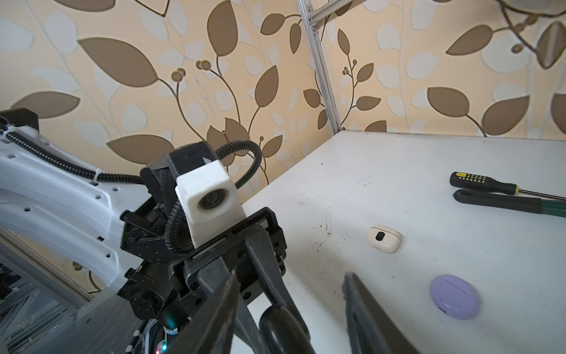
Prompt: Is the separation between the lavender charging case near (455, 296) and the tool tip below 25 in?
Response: Yep.

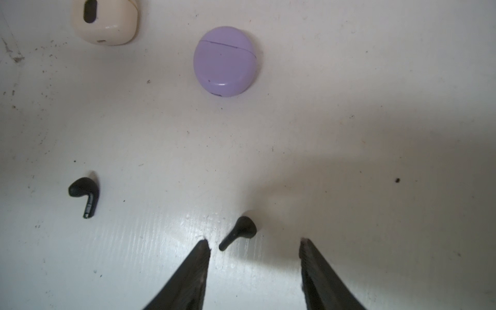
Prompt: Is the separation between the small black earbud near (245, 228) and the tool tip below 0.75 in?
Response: Nope.

